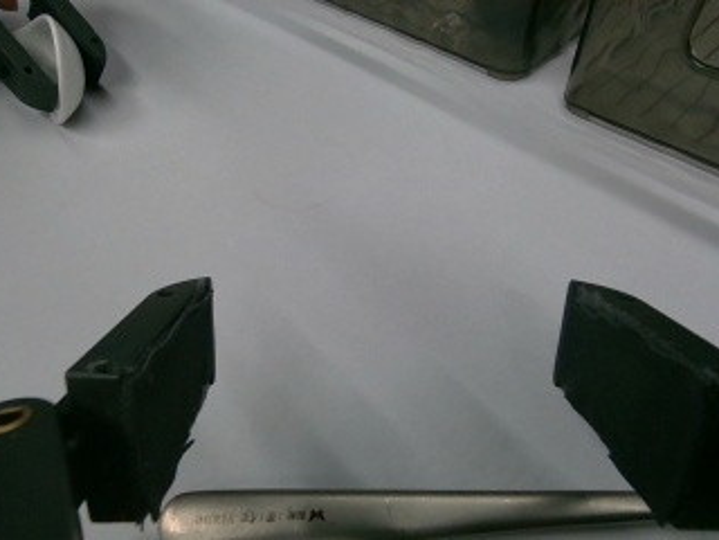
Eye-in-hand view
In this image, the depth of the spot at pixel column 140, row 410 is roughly 0.061 m.
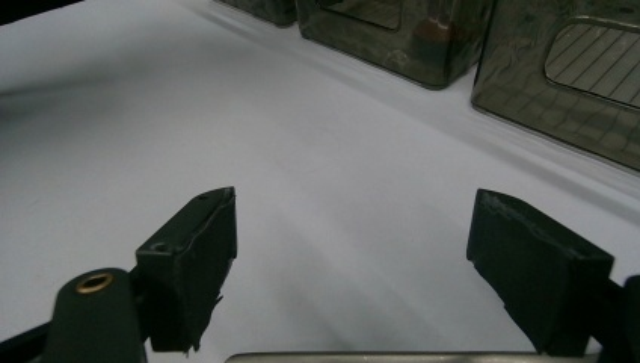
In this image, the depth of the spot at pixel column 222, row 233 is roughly 0.078 m.
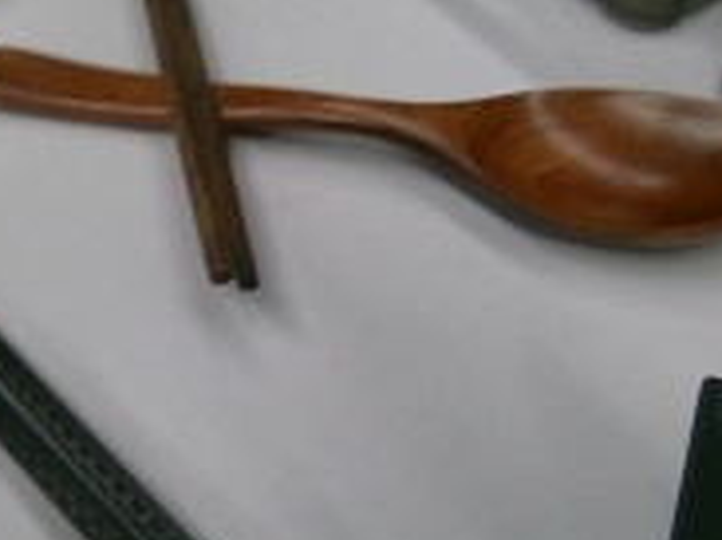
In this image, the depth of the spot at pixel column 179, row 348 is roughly 0.164 m.
